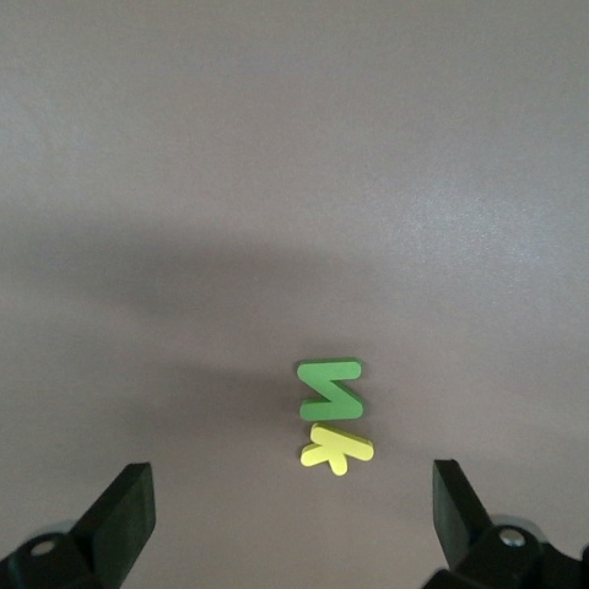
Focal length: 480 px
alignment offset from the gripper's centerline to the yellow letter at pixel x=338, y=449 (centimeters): 1.8 to the right, 2.8 down
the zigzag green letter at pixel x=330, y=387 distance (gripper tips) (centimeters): 7.8
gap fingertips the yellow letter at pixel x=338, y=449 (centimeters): 8.3
